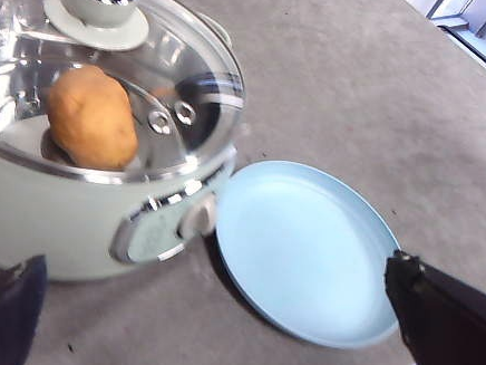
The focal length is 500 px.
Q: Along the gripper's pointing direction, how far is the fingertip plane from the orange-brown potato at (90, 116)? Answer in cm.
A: 24.4 cm.
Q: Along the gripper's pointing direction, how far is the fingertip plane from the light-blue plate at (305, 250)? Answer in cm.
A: 31.2 cm.
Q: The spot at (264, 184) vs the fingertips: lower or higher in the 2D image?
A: Higher.
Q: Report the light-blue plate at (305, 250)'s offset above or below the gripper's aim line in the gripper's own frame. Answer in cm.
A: 17.4 cm down.
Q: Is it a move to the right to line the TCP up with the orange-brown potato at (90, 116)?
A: No.
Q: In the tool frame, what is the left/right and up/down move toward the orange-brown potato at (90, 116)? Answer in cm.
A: 9.3 cm left / 2.3 cm down.
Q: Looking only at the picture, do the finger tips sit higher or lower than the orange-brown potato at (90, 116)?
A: Lower.
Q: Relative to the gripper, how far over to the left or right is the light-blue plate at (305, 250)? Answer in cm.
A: 8.4 cm right.
